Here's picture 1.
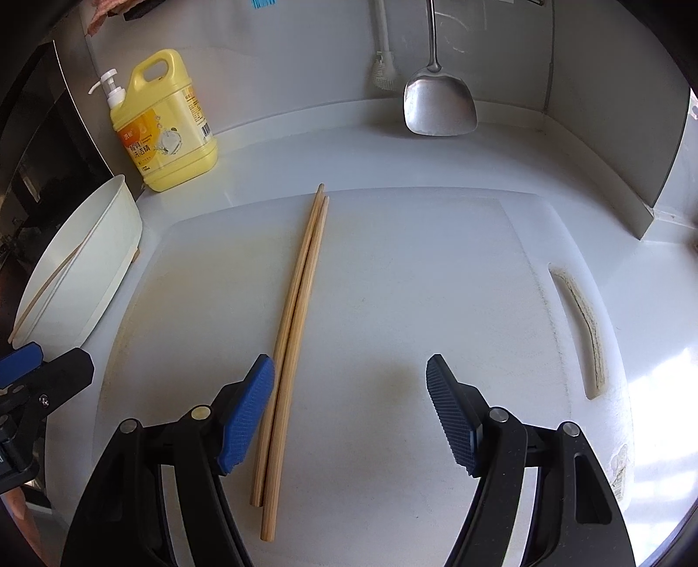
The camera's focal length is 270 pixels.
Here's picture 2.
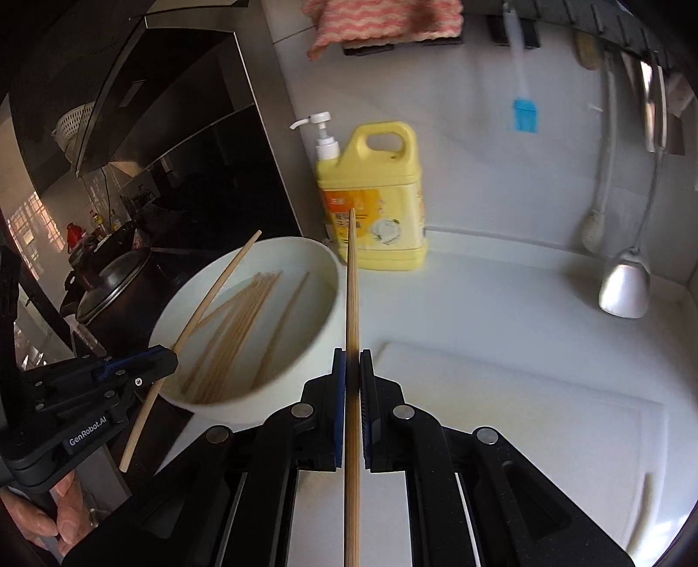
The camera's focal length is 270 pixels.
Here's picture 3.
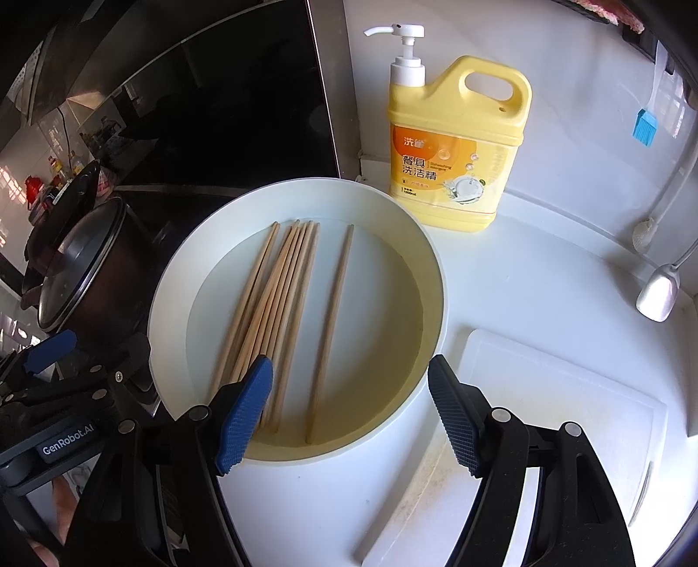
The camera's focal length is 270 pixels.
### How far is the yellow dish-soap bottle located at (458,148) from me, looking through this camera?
Approx. 21.5 cm.

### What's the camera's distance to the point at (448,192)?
Approx. 26.8 cm.

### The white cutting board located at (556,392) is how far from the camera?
Approx. 20.4 cm.

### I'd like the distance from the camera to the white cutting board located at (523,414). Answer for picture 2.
Approx. 20.0 cm.

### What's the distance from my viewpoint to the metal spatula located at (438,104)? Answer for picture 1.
Approx. 25.0 cm.

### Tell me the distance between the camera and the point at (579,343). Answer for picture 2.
Approx. 23.8 cm.

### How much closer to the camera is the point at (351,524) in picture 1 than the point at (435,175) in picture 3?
16.3 cm.

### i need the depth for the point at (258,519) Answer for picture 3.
Approx. 18.9 cm.

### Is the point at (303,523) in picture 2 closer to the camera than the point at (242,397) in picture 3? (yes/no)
No.

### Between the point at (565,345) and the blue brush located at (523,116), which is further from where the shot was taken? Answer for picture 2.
The point at (565,345).

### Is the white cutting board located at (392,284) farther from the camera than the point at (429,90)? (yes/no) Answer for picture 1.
No.

